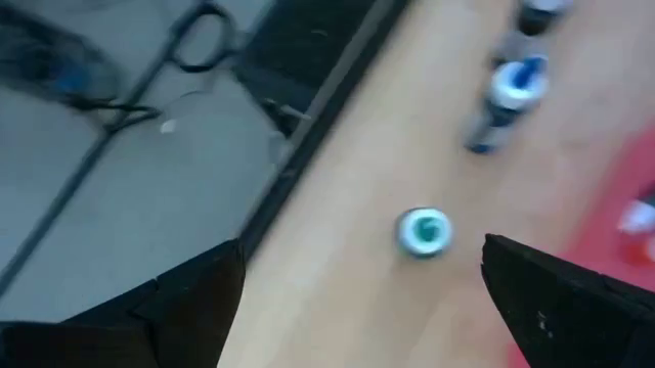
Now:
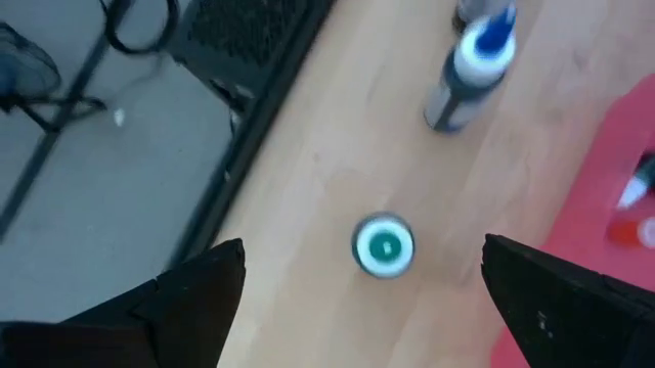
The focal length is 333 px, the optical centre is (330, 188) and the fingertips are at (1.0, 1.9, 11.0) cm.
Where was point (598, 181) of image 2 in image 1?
[611, 203]
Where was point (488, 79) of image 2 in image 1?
[521, 109]
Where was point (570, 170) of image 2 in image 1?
[588, 191]
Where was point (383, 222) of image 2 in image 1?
[426, 210]
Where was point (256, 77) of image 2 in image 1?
[305, 97]
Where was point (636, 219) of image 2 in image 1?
[644, 237]
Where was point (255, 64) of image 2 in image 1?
[306, 86]
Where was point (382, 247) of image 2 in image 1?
[425, 229]
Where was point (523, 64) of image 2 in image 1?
[553, 101]
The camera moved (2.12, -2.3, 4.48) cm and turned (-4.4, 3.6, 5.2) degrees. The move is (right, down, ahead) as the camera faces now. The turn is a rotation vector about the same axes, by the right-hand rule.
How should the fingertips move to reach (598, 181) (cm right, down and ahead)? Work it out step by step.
Same point in image 1: (611, 203)
Lens distortion: small
Corrected for the turn = (611, 203) rotated by (4.4, -3.6, -5.2) degrees = (577, 154)
Shift in y = 154 - 181 = -27 px
Pixels from centre = 154 - 188 = -34 px
Depth = (focal length * move down - pixels from centre * move ahead) / shift = (333 * (-2.3) - (-34) * 4.48) / (-27) = (-765.9 - (-152.32)) / (-27) = -613.58 / (-27) = 22.7 cm
Right of the camera ~ 18.5 cm
Down from the camera ~ -0.5 cm
Offset = (right, down, depth) - fingertips = (18.5, -0.5, 22.7) - (1.0, 1.9, 11.0) = (17.5, -2.4, 11.7) cm
Would the fingertips close on that exact spot? no
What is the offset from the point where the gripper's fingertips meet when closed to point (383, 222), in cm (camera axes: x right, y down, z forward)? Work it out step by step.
Same point in image 1: (426, 210)
Lens distortion: small
Corrected for the turn = (426, 210) rotated by (4.4, -3.6, -5.2) degrees = (404, 177)
Shift in y = 177 - 222 = -45 px
Pixels from centre = 177 - 188 = -11 px
Depth = (focal length * move down - pixels from centre * move ahead) / shift = (333 * (-2.3) - (-11) * 4.48) / (-45) = (-765.9 - (-49.28)) / (-45) = -716.62 / (-45) = 15.9 cm
Right of the camera = (x - centre x) * depth / focal length = (383 - 330) * 15.9 / 333 = 2.5 cm
Down from the camera = (y - centre y) * depth / focal length = (222 - 188) * 15.9 / 333 = 1.6 cm
Offset = (right, down, depth) - fingertips = (2.5, 1.6, 15.9) - (1.0, 1.9, 11.0) = (1.5, -0.3, 4.9) cm
Would the fingertips close on that exact spot? no
